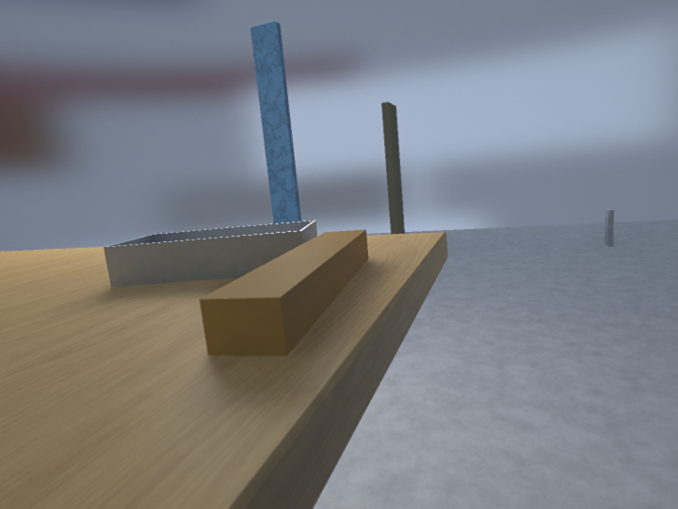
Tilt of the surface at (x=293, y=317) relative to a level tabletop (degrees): 90
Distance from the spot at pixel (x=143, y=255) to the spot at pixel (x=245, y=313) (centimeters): 20
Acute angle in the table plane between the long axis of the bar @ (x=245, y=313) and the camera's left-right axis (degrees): 76
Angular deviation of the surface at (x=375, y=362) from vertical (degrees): 0
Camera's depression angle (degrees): 10
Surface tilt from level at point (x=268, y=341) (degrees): 90
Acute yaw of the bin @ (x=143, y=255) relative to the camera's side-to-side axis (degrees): 5
